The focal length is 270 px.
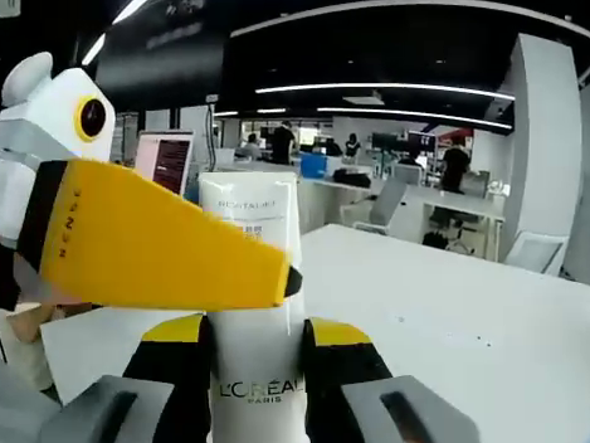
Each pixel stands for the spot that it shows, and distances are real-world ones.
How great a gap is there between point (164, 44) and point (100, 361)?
28.23 inches

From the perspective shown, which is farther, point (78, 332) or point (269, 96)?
point (269, 96)

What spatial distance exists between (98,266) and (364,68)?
4.814 meters

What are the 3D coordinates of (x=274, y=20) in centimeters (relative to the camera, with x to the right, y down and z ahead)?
(-16.0, -240.4, 253.6)

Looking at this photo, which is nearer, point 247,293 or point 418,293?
point 247,293

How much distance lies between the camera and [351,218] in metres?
2.455

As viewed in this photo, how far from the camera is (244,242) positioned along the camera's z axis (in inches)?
2.84

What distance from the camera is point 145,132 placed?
2.473 ft

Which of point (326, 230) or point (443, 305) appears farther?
point (326, 230)

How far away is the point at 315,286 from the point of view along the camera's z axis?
686 mm

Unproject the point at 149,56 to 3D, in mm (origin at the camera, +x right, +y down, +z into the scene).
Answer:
(-374, -438, 525)

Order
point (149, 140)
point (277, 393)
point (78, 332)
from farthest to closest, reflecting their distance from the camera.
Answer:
point (149, 140) > point (78, 332) > point (277, 393)

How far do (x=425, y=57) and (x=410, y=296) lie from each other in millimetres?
3851

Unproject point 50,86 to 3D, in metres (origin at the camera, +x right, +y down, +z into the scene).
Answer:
(-0.121, -0.067, 0.077)

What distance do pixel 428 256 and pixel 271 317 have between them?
3.179 feet

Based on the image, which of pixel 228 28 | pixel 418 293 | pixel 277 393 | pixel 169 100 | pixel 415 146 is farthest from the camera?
pixel 415 146

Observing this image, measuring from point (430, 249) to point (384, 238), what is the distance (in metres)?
0.213

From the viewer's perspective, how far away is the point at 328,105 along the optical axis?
544.3 cm

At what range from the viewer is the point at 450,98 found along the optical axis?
4.363m

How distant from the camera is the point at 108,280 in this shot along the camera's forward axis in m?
0.058

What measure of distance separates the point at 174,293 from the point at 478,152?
6.450 m

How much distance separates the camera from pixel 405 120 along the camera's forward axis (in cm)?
519.1

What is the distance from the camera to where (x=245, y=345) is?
99mm
